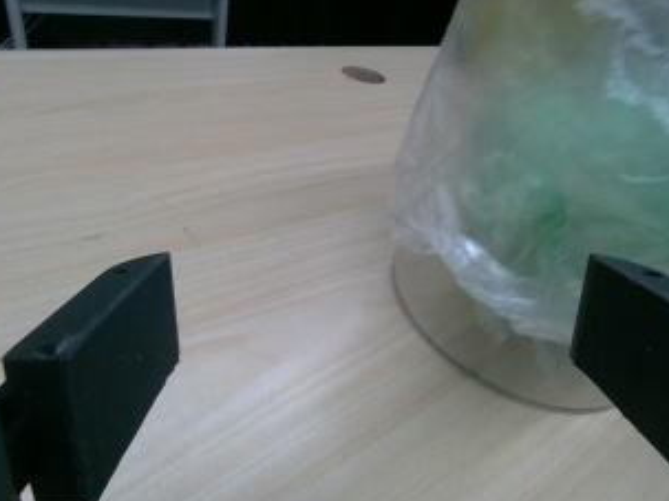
<question>Distance of the point at (283,380) from the lens?</question>
<answer>0.197 meters</answer>
<question>Distance of the point at (129,38) from the lens?</question>
<answer>2.148 meters</answer>
<question>Distance of the point at (411,420) from the lens?</question>
<answer>0.195 meters</answer>
<question>Distance of the point at (215,157) from the lens?</question>
<answer>0.321 meters</answer>
<question>Distance of the point at (73,111) from the lens?</question>
<answer>0.330 meters</answer>
<question>Distance of the point at (76,431) from the lens?</question>
<answer>0.063 meters</answer>
